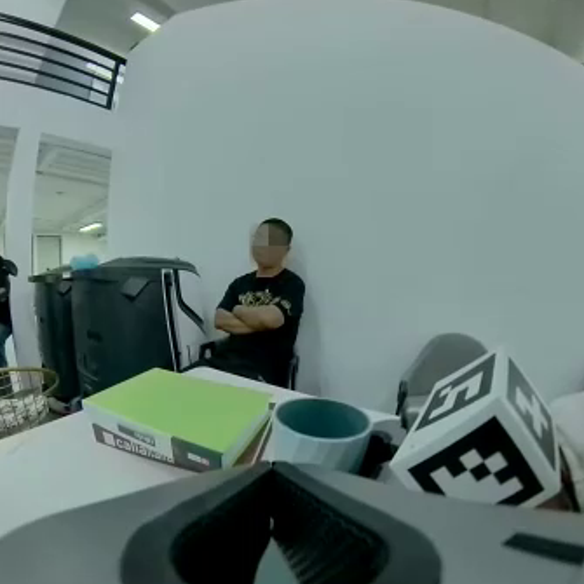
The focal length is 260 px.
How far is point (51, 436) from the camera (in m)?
0.331
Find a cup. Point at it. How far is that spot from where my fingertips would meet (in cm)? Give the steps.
Where the fingertips would meet: pixel (283, 451), depth ≈ 11.0 cm
Cup: pixel (318, 429), depth ≈ 23.7 cm
Ahead = object depth - fingertip depth = 23.7 - 11.0 = 12.7 cm
Right of the fingertips ≈ 4.2 cm
Down from the fingertips ≈ 4.0 cm
Total distance = √(ahead² + right² + down²) = √(12.7² + 4.2² + 4.0²) = 14.0 cm
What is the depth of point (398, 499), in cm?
7.4
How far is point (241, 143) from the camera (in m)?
1.409
